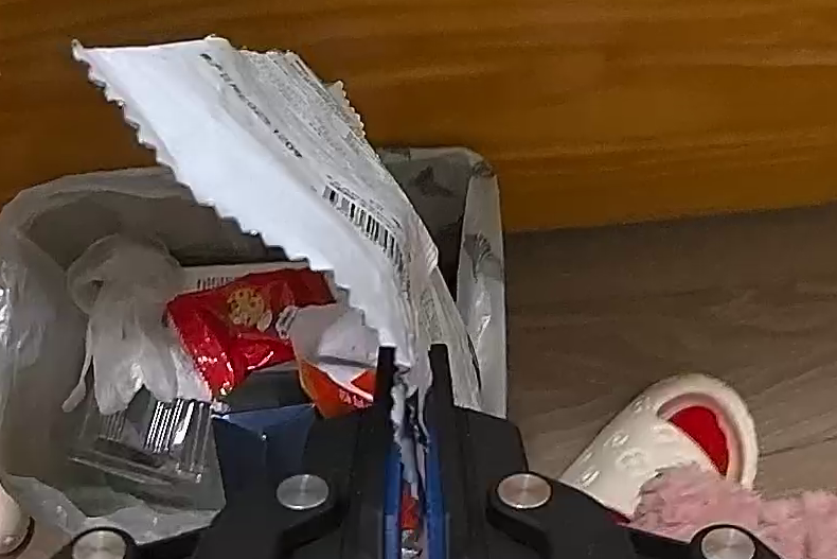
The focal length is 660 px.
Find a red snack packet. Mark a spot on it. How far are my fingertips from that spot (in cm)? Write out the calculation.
Where the fingertips would meet: pixel (420, 377), depth ≈ 12.9 cm
Red snack packet: pixel (233, 329), depth ≈ 36.7 cm
Forward = object depth - fingertip depth = 36.7 - 12.9 = 23.8 cm
Right of the fingertips ≈ -10.7 cm
Down from the fingertips ≈ 4.1 cm
Total distance = √(forward² + right² + down²) = √(23.8² + (-10.7)² + 4.1²) = 26.4 cm
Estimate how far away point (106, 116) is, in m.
0.291
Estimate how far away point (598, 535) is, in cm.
7.0
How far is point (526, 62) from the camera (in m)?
0.278
